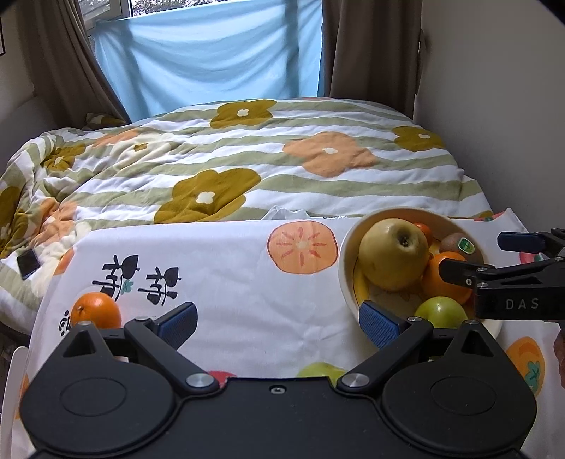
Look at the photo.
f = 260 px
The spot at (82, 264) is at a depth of 12 inches.
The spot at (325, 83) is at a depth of 50 inches.
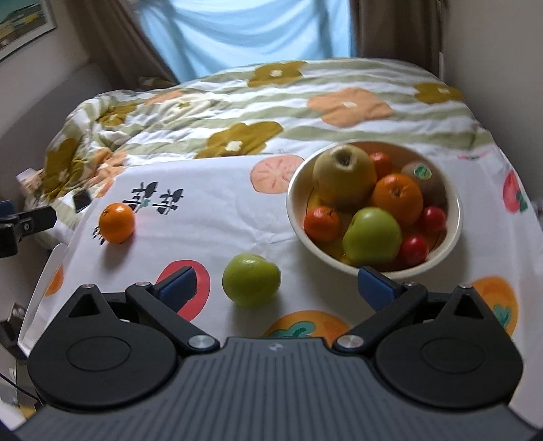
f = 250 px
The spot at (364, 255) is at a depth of 9 inches.
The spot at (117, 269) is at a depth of 12 inches.
